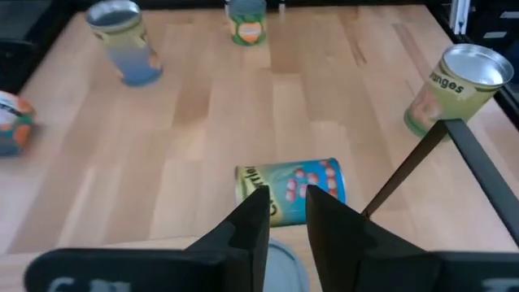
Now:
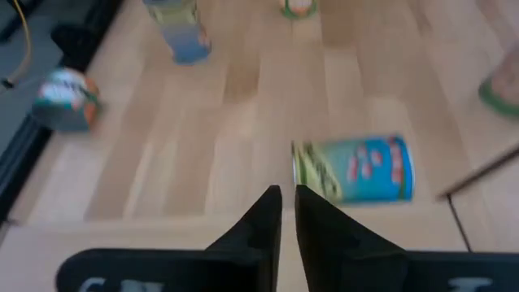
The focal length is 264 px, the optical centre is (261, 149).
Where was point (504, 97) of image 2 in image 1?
[423, 123]
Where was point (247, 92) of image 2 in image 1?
[197, 115]
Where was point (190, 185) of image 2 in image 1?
[134, 210]
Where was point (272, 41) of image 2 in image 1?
[223, 66]
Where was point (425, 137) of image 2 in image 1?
[361, 158]
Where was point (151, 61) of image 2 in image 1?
[98, 82]
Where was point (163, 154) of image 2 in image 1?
[107, 178]
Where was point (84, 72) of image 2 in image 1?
[17, 93]
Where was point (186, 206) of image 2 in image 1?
[129, 233]
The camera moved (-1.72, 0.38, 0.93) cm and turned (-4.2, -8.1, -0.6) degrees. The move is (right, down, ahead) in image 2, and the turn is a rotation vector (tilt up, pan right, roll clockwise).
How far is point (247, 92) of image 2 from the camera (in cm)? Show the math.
Match in image 1: (197, 115)
Lens distortion: small
With the camera's turn undone = (197, 115) rotated by (4.2, 8.1, 0.6) degrees = (235, 96)
Disparity in x = 235 - 247 = -12 px
Pixels from centre = 235 - 261 = -26 px
Depth = (focal length · move right - pixels from centre · move ahead) / disparity = (264 · (-1.72) - (-26) · 0.93) / (-12) = (-454.08 - (-24.18)) / (-12) = -429.9 / (-12) = 35.8 cm
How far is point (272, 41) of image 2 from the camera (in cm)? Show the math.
Match in image 1: (223, 66)
Lens distortion: small
With the camera's turn undone = (223, 66) rotated by (4.2, 8.1, 0.6) degrees = (261, 45)
Disparity in x = 261 - 272 = -11 px
Pixels from centre = 261 - 261 = 0 px
Depth = (focal length · move right - pixels from centre · move ahead) / disparity = (264 · (-1.72) - 0 · 0.93) / (-11) = (-454.08 - 0) / (-11) = -454.08 / (-11) = 41.3 cm
